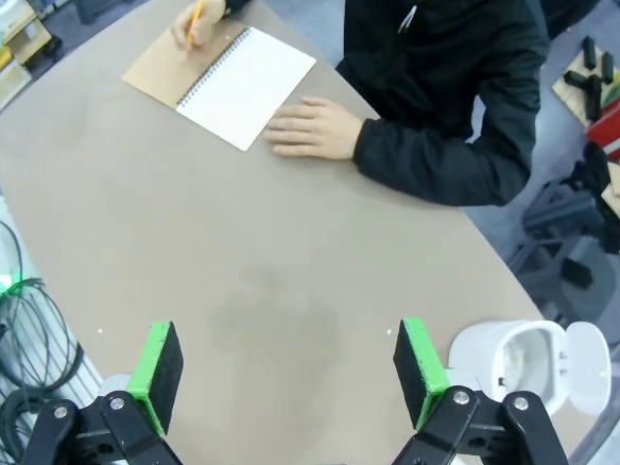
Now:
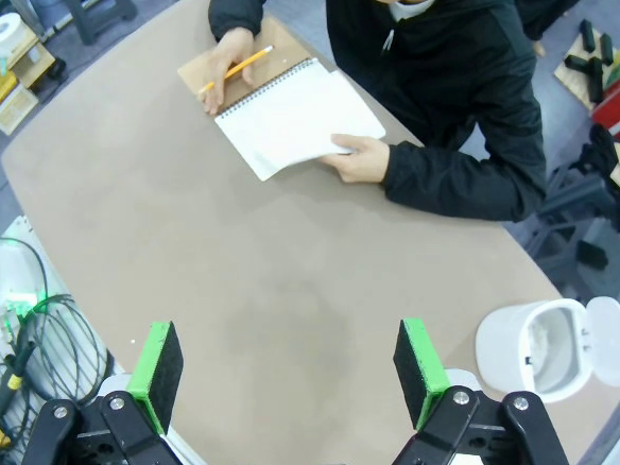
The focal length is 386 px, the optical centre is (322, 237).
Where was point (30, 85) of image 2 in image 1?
[24, 61]
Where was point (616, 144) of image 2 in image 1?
[609, 164]
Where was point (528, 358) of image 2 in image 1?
[501, 379]
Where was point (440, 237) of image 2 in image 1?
[420, 247]
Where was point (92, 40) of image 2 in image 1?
[91, 20]
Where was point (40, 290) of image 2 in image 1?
[15, 272]
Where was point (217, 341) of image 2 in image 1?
[185, 337]
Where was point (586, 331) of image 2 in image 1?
[564, 355]
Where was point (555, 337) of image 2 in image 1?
[532, 357]
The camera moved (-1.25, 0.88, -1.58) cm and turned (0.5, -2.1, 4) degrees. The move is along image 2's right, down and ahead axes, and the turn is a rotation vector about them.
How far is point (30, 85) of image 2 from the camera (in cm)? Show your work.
Same point in image 1: (24, 61)
Lens distortion: too large to triangulate
Depth by eye ≈ 138.7 cm
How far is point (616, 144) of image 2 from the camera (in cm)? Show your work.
Same point in image 1: (609, 164)
Lens distortion: too large to triangulate
Depth by eye ≈ 112.3 cm
